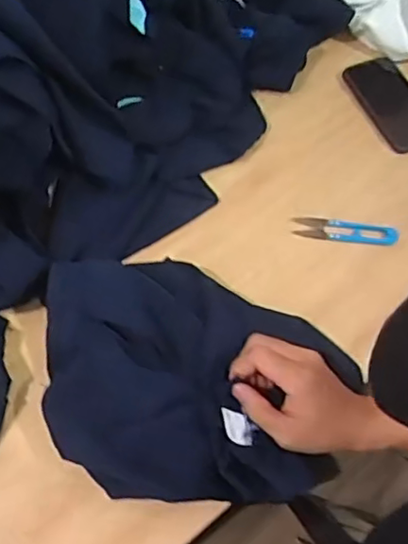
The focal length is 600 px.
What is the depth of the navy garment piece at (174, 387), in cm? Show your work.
Edge pixels: (48, 385), (365, 385)
True span ≈ 31.6 cm
Span in the image = 365 - 48 = 317 px
Depth = focal length * true span / span in the image = 600 * 31.6 / 317 = 59.8 cm
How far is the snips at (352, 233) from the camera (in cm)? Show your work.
Edge pixels: (293, 221), (399, 234)
True span ≈ 12.7 cm
Span in the image = sqrt((399 - 293)^2 + (234 - 221)^2) = 107 px
Depth = focal length * true span / span in the image = 600 * 12.7 / 107 = 71.2 cm
